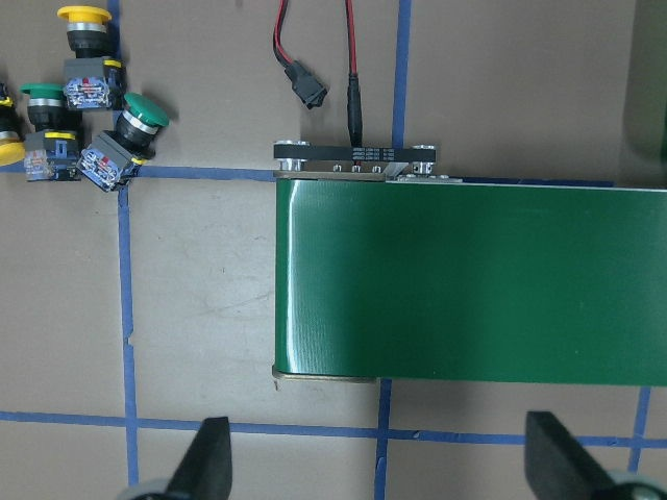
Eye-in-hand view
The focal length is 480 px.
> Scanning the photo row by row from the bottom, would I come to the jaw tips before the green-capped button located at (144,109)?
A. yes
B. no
A. yes
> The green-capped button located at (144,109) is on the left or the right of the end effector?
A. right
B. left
B. left
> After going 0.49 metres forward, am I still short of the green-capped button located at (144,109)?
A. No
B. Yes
A. No
